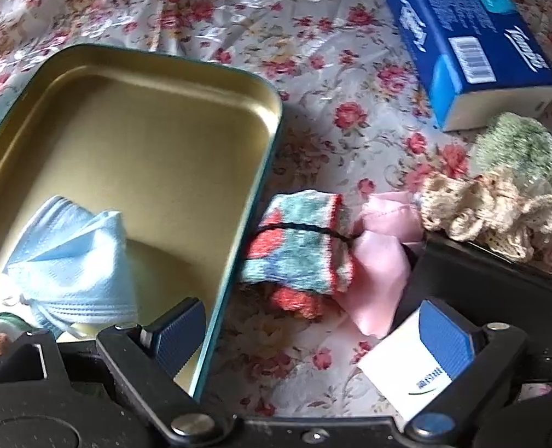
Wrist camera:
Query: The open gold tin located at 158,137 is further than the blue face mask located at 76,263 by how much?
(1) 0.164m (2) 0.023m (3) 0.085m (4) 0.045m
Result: 3
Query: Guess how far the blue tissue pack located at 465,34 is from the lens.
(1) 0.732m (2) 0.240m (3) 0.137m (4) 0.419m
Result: 2
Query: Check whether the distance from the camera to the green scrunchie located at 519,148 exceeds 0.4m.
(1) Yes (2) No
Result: 2
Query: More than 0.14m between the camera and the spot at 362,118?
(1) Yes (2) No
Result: 1
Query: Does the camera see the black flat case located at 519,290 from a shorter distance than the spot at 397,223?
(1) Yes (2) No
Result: 1
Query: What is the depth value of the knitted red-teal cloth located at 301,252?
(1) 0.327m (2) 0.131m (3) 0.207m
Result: 3
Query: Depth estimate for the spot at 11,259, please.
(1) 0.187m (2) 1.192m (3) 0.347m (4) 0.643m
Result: 1
